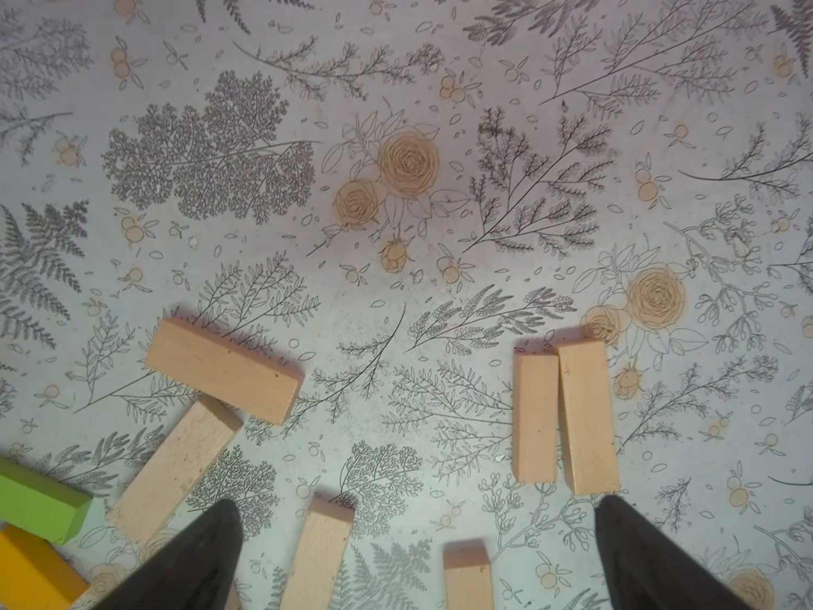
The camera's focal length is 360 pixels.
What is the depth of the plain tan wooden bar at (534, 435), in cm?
21.5
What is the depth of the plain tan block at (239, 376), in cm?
21.6
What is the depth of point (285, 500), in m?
0.242
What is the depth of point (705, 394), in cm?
24.5
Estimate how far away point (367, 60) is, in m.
0.231
